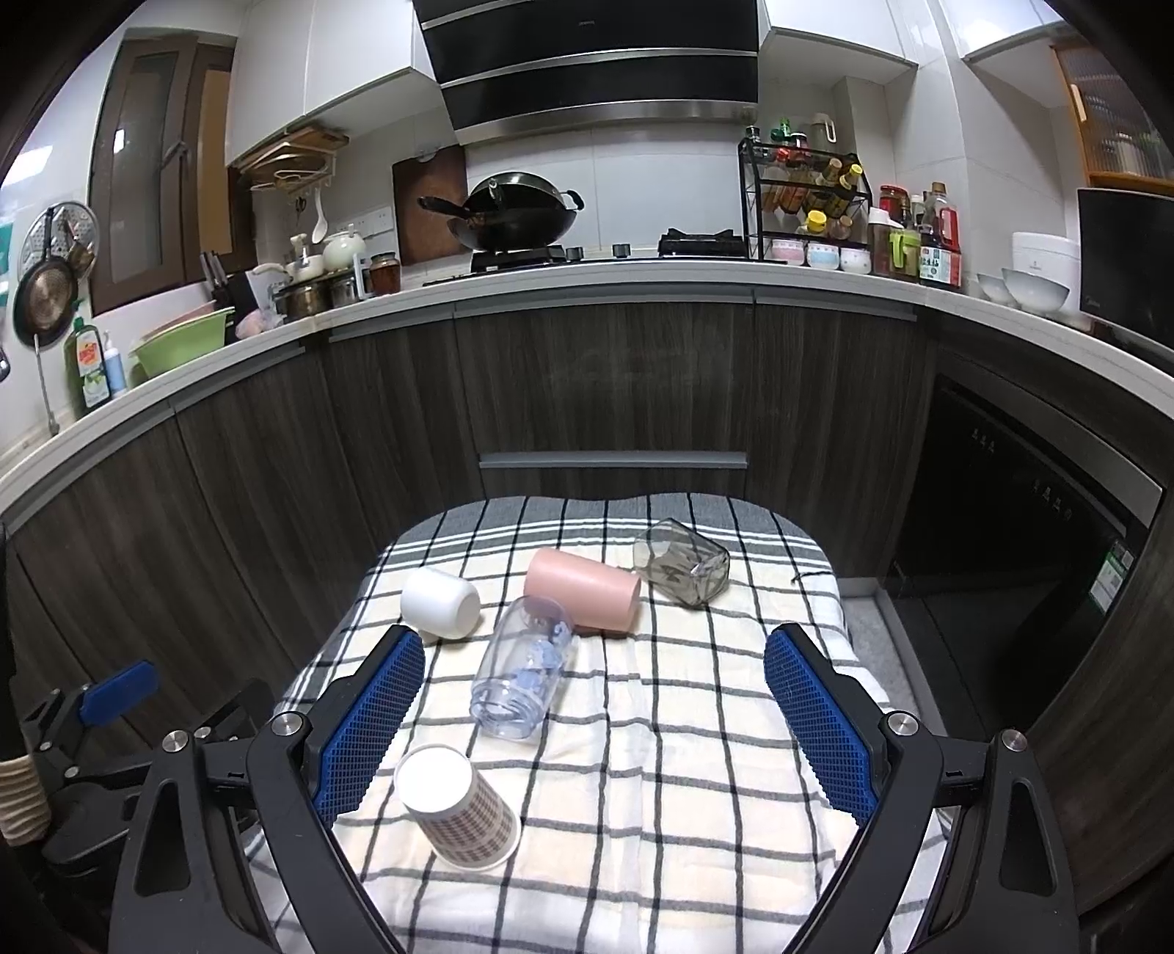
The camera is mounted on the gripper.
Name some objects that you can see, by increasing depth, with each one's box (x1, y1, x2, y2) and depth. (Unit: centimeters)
1. patterned paper cup: [393, 744, 520, 870]; 21.4 cm
2. clear plastic bottle: [470, 596, 573, 740]; 34.1 cm
3. white cup: [401, 567, 481, 639]; 42.3 cm
4. pink cup: [524, 549, 641, 633]; 42.6 cm
5. gray glass cup: [633, 519, 729, 608]; 46.1 cm
6. white cup: [840, 247, 871, 274]; 86.7 cm
7. black spice rack: [738, 137, 873, 261]; 88.1 cm
8. white cup: [806, 241, 840, 270]; 88.8 cm
9. black wok: [418, 191, 584, 252]; 89.8 cm
10. wooden cutting board: [393, 145, 467, 266]; 123.1 cm

